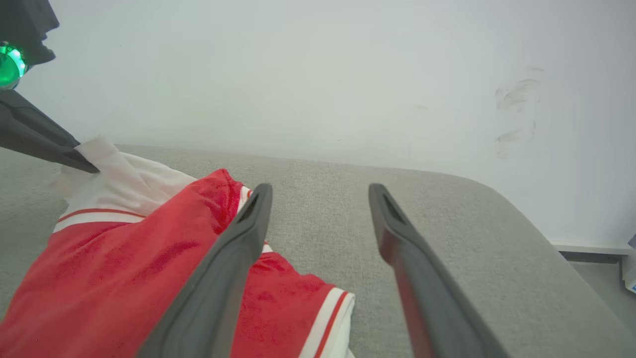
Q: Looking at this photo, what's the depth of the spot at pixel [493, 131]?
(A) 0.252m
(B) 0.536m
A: B
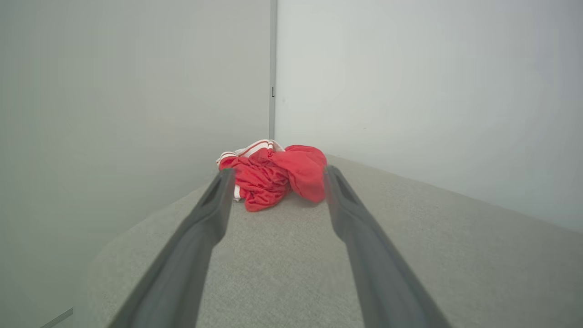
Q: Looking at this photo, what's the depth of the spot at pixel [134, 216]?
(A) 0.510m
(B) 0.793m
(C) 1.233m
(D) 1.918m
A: A
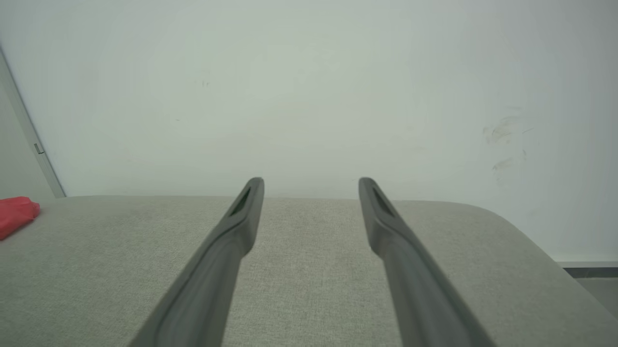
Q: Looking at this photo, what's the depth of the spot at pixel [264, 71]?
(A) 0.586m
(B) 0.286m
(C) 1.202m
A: A
